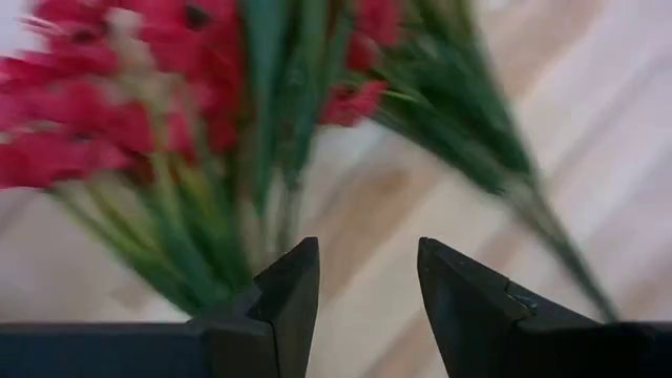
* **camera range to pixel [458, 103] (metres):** 0.166
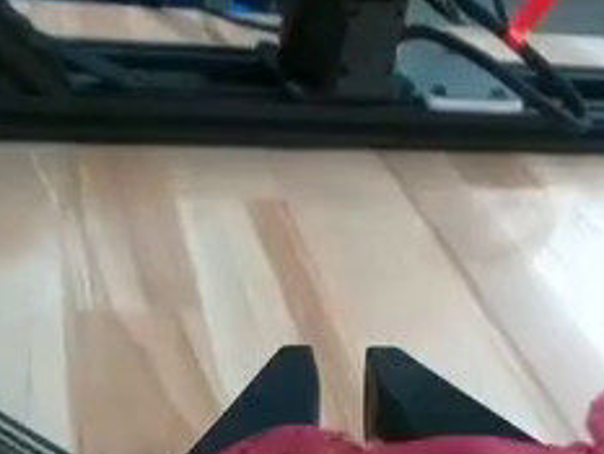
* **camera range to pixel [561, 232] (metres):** 0.351
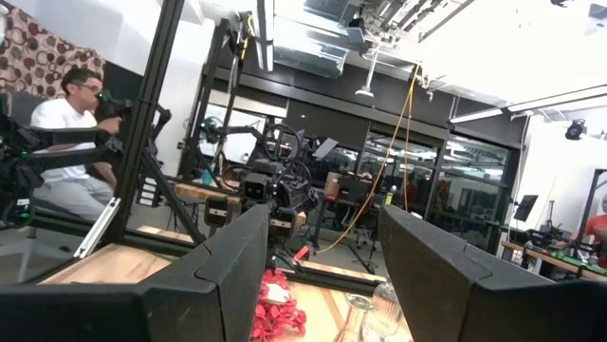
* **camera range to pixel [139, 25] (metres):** 3.513
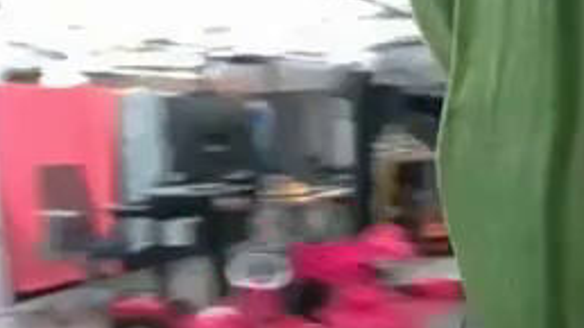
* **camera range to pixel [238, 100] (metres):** 4.476
